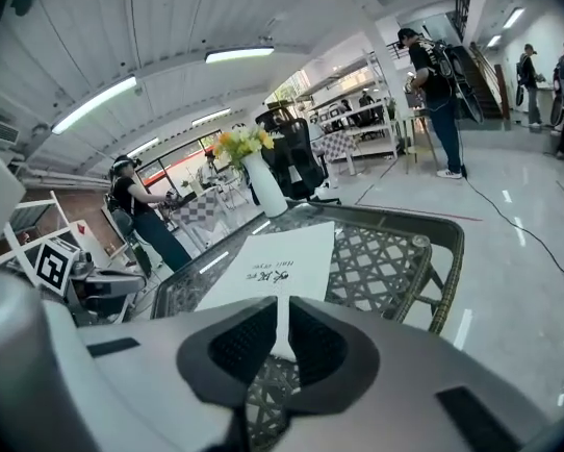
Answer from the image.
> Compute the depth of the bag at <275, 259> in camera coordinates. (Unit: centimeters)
35.0
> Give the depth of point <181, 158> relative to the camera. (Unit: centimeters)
461.0
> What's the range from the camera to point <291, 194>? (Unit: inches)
59.0
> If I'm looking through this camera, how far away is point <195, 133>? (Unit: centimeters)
445.4
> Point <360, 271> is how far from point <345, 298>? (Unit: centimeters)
5.7
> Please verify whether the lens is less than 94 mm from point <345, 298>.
No.
